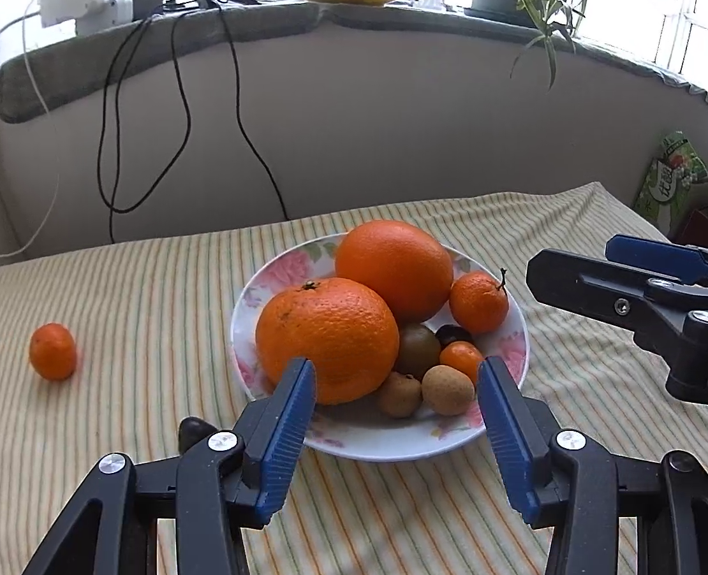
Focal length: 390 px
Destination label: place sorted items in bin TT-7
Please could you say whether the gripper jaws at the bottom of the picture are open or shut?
The gripper jaws are open.

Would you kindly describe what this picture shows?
A floral-patterned plate holding oranges and other small fruits sits on a striped cloth, with black and blue gripper jaws in the foreground and another small orange fruit off to the left.

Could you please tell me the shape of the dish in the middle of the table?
Round

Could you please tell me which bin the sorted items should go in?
The sorted items should go in bin TT-7.

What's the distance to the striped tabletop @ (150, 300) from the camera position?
Close to 272 mm.

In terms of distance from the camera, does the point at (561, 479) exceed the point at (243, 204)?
no

